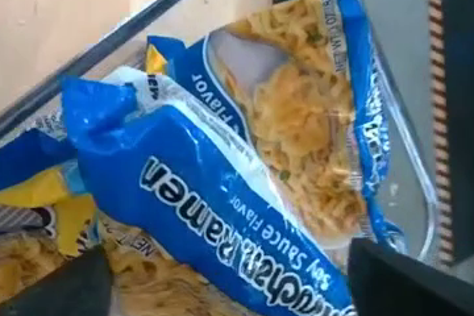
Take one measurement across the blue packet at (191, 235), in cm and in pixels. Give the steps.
Real size ≈ 4.4 cm
Edges: (110, 267), (282, 201)
Apparent size = sqrt((282 - 110)^2 + (267 - 201)^2) = 184 px
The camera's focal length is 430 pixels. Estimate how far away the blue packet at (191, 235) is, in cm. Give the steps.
Distance from the camera = focal length * real size / apparent size = 430 * 4.4 / 184 = 10.3 cm
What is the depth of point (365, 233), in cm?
17.3
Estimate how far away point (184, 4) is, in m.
0.234
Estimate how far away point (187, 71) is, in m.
0.178
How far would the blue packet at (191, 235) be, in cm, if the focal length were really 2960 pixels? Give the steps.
Distance from the camera = focal length * real size / apparent size = 2960 * 4.4 / 184 = 70.8 cm
